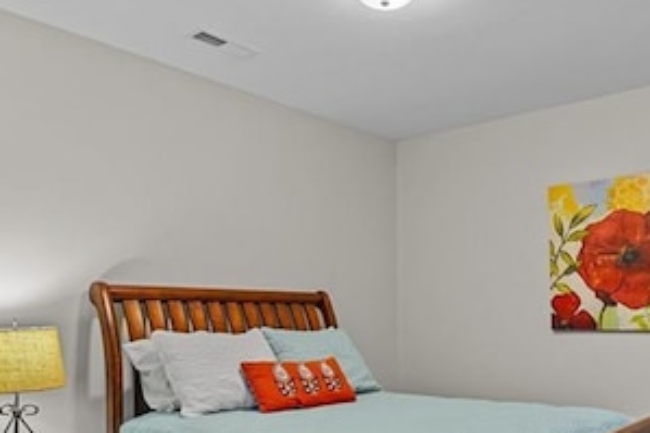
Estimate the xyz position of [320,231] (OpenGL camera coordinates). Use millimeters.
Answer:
(-15, -115, -4531)

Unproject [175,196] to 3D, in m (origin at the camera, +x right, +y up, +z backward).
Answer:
(-0.78, 0.08, -3.75)

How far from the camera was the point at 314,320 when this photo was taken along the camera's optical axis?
13.7 ft

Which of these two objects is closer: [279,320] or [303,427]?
[303,427]

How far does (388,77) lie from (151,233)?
60.6 inches

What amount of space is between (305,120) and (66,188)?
1.69 m

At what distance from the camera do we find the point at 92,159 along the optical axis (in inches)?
136

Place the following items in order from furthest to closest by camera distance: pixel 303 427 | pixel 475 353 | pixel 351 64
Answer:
pixel 475 353 > pixel 351 64 > pixel 303 427

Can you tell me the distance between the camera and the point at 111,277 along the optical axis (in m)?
3.45

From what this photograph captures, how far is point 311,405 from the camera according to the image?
310cm

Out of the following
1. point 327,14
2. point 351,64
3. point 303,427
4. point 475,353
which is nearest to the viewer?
point 303,427

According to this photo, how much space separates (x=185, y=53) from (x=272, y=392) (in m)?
1.78

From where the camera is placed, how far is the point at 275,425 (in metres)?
2.58

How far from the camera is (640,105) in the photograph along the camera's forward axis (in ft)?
12.5

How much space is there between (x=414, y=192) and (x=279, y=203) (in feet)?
3.90

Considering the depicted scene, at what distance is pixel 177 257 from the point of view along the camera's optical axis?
3728 millimetres

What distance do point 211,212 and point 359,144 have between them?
1422mm

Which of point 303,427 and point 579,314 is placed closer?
point 303,427

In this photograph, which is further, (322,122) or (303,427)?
(322,122)

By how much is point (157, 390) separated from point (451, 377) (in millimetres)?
2221

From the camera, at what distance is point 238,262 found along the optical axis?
402 centimetres

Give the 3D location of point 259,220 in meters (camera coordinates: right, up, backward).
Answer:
(-0.38, -0.04, -4.17)

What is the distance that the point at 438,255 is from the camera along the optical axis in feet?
15.6
